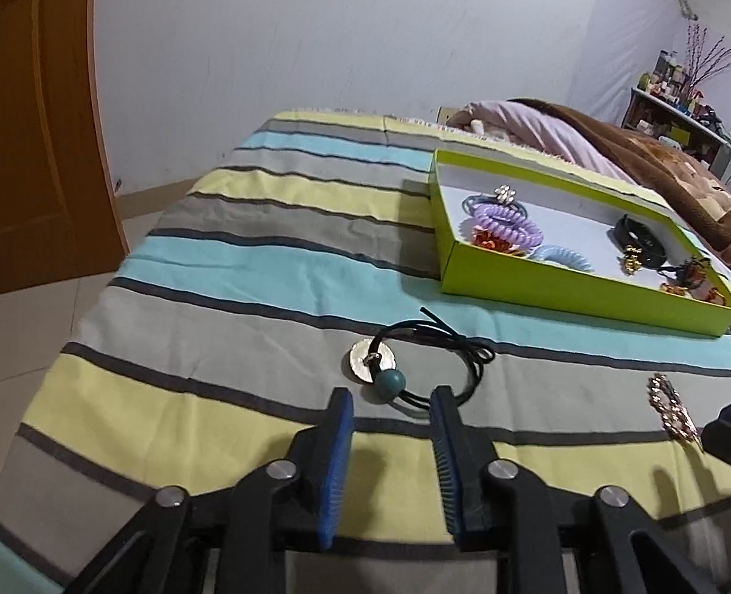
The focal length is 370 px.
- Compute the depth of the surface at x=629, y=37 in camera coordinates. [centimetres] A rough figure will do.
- About 136 cm.
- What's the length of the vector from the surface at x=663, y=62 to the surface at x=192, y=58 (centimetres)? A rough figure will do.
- About 275 cm.
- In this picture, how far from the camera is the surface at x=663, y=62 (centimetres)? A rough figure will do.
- About 154 cm.
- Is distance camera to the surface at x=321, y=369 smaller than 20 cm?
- Yes.
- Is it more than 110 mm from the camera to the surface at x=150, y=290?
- Yes.
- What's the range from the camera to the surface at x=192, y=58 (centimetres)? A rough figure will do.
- About 89 cm.
